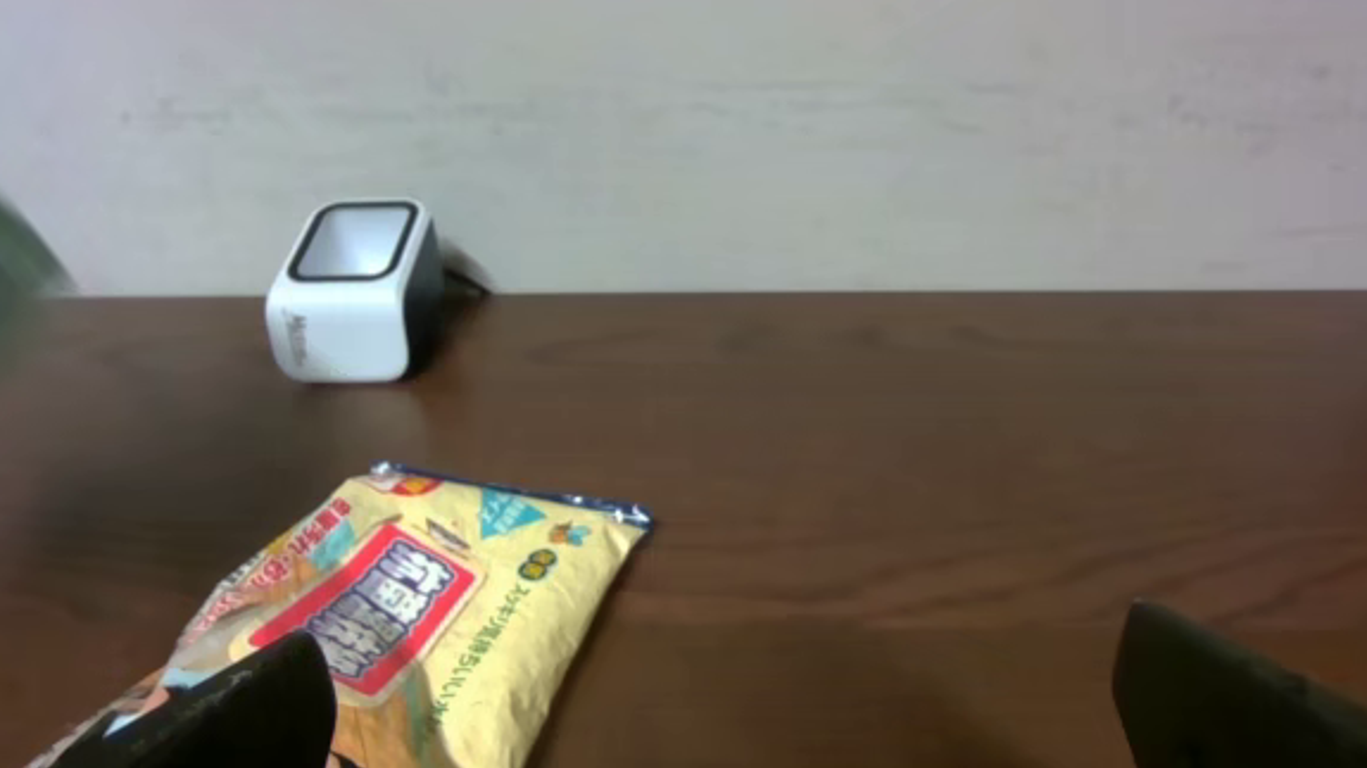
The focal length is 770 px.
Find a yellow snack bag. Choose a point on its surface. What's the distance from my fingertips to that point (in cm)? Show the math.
Where the fingertips would meet: pixel (702, 691), depth ≈ 9.5 cm
Yellow snack bag: pixel (438, 576), depth ≈ 29.1 cm
Ahead = object depth - fingertip depth = 29.1 - 9.5 = 19.6 cm
Right of the fingertips ≈ -10.0 cm
Down from the fingertips ≈ 2.9 cm
Total distance = √(ahead² + right² + down²) = √(19.6² + (-10.0)² + 2.9²) = 22.2 cm
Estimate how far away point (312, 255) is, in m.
0.500
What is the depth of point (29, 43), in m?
0.533
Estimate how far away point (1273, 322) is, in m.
0.551
